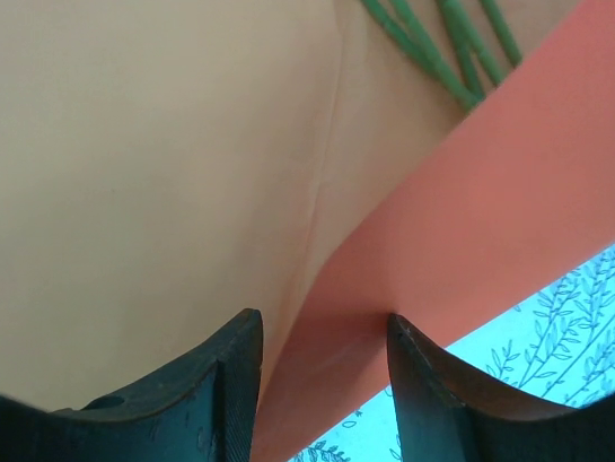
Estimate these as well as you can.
Measured at the fingertips, my distance to the orange paper seen at (516, 167) is 0.090 meters.
Relative to the end effector, the thin green flower stem seen at (498, 22) falls on the right.
The approach-axis offset between the TCP and the thin green flower stem seen at (498, 22) is 0.109 meters.
